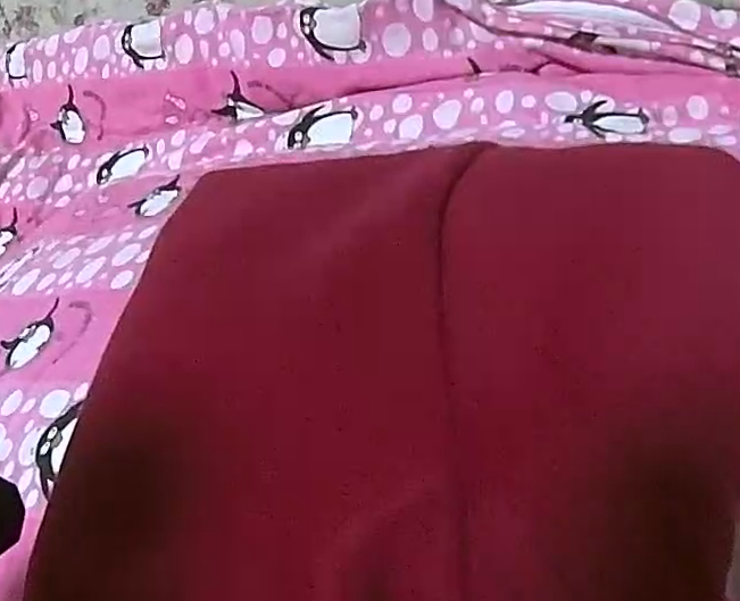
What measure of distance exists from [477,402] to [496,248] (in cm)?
4.4

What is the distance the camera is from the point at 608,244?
0.159 meters

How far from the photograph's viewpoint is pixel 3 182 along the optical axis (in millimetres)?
577

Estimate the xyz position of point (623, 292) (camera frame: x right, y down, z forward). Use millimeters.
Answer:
(56, -3, 149)

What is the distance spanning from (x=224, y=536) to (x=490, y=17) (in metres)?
0.377

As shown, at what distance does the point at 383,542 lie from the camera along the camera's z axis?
5.45 inches

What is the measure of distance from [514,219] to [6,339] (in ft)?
1.086

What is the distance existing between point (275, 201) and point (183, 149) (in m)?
0.325

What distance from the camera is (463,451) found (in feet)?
0.468

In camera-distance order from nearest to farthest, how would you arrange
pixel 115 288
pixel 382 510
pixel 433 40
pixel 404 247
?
pixel 382 510 < pixel 404 247 < pixel 115 288 < pixel 433 40

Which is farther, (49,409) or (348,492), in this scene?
(49,409)

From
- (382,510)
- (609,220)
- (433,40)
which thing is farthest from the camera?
(433,40)

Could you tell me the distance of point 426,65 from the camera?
17.86 inches

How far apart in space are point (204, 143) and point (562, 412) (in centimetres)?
44.4

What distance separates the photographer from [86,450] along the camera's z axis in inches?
7.98

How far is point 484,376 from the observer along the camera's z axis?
15.2 cm

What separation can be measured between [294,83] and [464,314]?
0.381m

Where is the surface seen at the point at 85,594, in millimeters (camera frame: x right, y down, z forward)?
(-81, 76, 169)

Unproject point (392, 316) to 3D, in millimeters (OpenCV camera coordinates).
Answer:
(6, 4, 179)

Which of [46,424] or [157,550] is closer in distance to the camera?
[157,550]

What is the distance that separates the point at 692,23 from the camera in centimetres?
37.1

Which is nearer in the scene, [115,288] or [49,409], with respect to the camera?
[49,409]

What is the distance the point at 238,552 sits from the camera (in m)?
0.157
